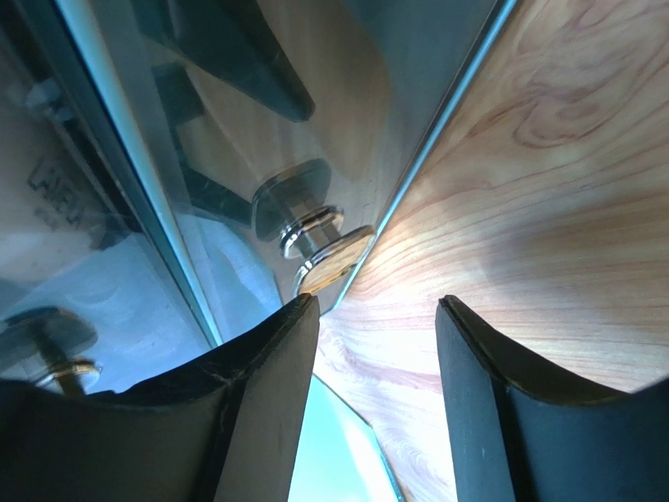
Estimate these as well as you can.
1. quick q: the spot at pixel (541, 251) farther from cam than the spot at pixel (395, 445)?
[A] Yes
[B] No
B
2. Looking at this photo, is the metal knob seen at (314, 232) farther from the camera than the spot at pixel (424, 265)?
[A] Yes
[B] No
B
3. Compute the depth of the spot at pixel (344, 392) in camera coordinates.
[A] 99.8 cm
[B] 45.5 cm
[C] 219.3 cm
B
